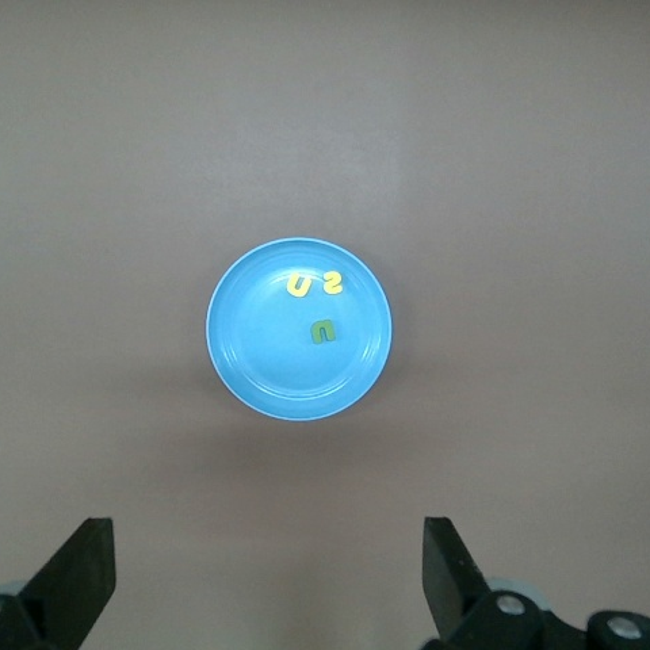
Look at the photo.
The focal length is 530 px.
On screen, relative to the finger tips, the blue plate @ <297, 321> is higher.
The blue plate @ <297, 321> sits 42 centimeters from the gripper's fingertips.
